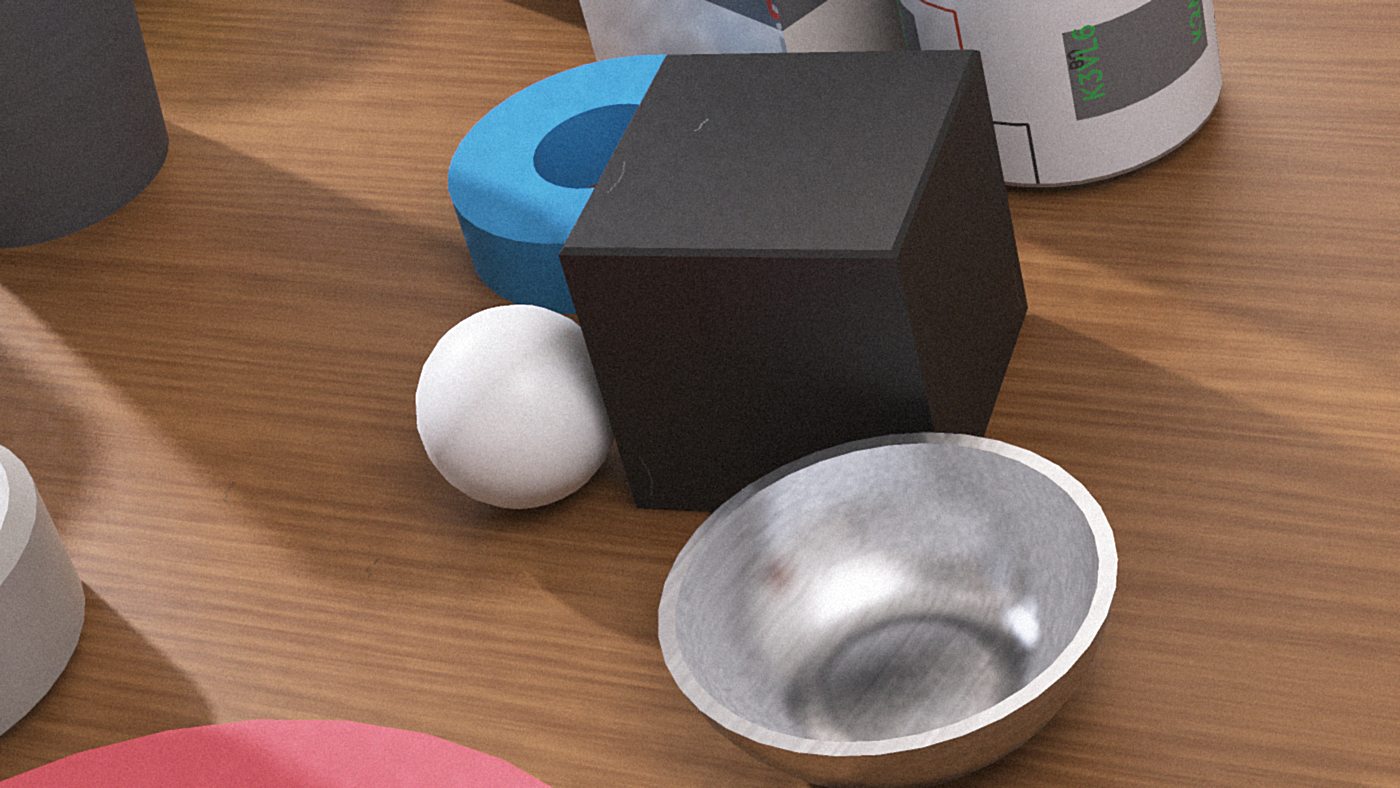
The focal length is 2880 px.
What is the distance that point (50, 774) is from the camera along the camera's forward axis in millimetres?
515

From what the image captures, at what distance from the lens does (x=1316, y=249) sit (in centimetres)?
58.0

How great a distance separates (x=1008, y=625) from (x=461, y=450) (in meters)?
0.112

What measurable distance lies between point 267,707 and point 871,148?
0.154 meters

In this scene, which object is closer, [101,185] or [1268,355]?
[1268,355]

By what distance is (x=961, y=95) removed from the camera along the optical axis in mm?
535

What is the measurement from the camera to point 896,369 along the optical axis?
1.698ft

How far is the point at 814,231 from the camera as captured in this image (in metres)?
0.510

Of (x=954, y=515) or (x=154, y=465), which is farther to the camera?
(x=154, y=465)

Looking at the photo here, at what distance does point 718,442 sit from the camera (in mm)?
543

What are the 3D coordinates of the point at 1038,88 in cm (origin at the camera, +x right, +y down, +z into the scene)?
(7.0, -6.3, 59.4)

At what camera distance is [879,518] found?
522 mm

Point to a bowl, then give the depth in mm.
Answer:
(891, 608), 520 mm

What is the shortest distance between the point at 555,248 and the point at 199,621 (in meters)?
0.110

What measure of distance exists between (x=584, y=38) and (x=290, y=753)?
0.833 feet

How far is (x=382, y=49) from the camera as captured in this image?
724mm

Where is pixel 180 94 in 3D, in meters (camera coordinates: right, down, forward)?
(-0.131, -0.076, 0.729)
